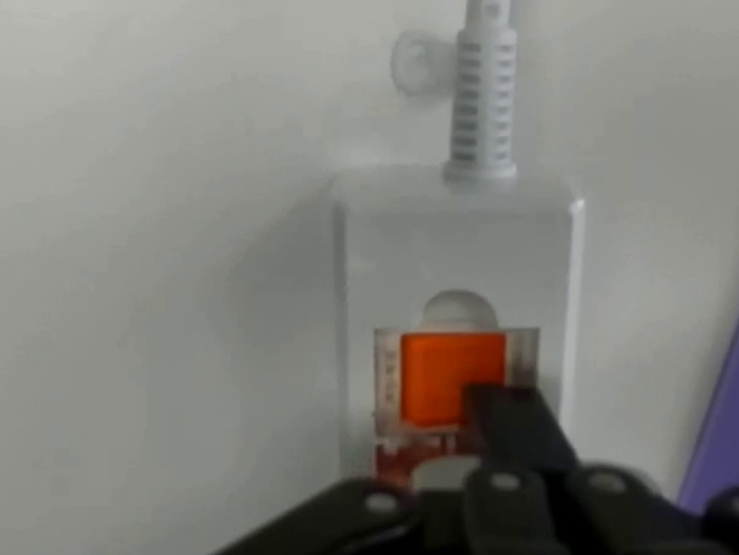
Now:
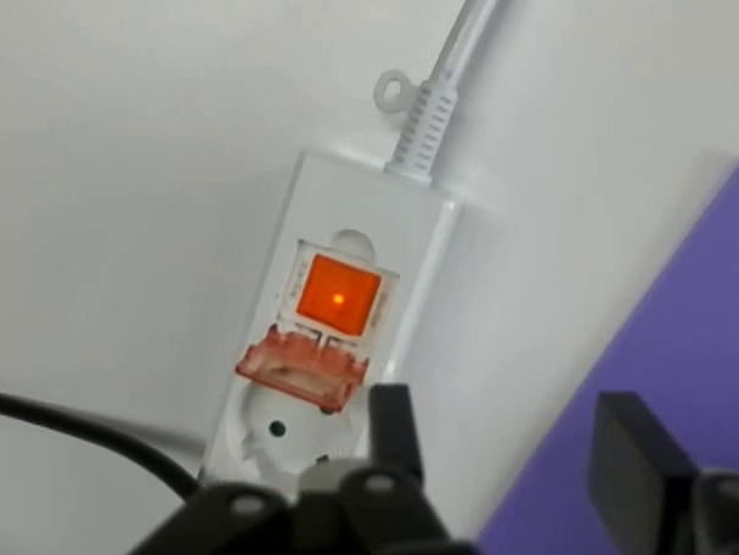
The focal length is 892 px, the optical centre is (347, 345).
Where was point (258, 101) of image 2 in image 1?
[224, 137]
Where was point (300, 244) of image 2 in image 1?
[378, 332]
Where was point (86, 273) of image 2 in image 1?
[77, 437]
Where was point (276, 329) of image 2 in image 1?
[383, 450]
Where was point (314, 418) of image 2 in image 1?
hidden
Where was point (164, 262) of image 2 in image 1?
[175, 389]
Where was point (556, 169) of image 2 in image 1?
[671, 87]
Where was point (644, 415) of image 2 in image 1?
on the gripper
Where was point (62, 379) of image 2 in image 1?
out of view
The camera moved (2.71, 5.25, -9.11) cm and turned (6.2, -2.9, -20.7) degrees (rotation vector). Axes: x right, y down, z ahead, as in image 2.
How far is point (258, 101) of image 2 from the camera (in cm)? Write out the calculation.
Match in image 1: (224, 137)
Lens distortion: small
With the camera's turn undone = (224, 137) rotated by (-6.2, 2.9, 20.7) degrees = (333, 214)
Disparity in y = 214 − 101 = 113 px
Pixels from centre = 214 − 345 = -131 px
Depth = (focal length × move down − pixels from centre × move ahead) ÷ disparity = (892 × 5.25 − (-131) × (-9.11)) ÷ 113 = (4683 − 1193.41) ÷ 113 = 3489.59 ÷ 113 = 30.9 cm
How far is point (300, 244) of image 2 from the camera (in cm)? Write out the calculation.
Match in image 1: (378, 332)
Lens distortion: small
With the camera's turn undone = (378, 332) rotated by (-6.2, 2.9, 20.7) degrees = (408, 447)
Disparity in y = 447 − 244 = 203 px
Pixels from centre = 447 − 345 = 102 px
Depth = (focal length × move down − pixels from centre × move ahead) ÷ disparity = (892 × 5.25 − 102 × (-9.11)) ÷ 203 = (4683 − (-929.22)) ÷ 203 = 5612.22 ÷ 203 = 27.6 cm
